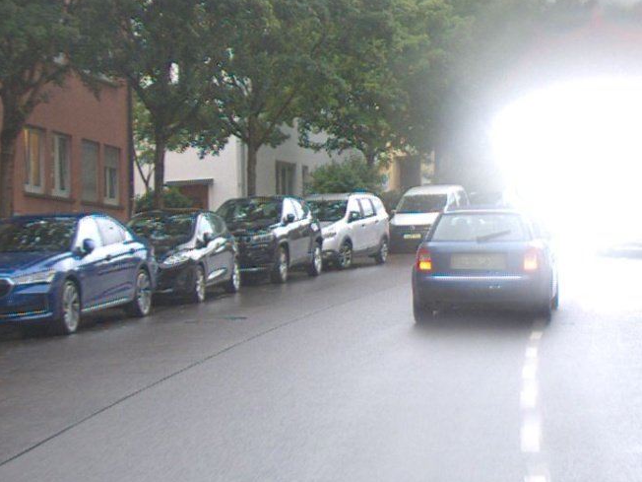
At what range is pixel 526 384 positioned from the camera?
13.4 metres

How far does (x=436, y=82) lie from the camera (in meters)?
47.2

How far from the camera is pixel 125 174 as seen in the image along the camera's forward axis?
4050 cm

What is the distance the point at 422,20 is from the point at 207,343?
3109cm

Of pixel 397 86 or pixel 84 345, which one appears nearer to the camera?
pixel 84 345

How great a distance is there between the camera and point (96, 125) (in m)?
38.6

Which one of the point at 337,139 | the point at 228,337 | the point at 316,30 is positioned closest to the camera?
the point at 228,337

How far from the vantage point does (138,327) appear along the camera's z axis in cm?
2063

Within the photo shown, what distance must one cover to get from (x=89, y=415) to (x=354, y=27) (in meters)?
27.3

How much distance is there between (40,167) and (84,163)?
6.71ft

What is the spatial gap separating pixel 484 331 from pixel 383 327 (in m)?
1.21

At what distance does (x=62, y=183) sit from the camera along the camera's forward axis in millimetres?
36920

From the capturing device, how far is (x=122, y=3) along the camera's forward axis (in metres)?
30.1

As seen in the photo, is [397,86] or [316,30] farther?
[397,86]

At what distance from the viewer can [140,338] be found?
18684 mm

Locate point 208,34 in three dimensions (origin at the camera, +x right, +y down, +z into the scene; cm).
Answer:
(-222, -392, 3180)

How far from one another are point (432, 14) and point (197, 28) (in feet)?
50.9

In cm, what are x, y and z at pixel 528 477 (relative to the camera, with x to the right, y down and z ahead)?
(118, 128, 905)

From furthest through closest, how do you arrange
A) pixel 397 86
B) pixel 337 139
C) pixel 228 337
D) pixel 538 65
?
pixel 538 65 > pixel 337 139 > pixel 397 86 > pixel 228 337

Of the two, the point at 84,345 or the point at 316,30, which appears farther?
the point at 316,30

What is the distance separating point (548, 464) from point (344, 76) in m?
32.6

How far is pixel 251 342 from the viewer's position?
17.5m

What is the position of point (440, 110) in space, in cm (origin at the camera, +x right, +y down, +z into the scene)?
(396, -409, 5235)
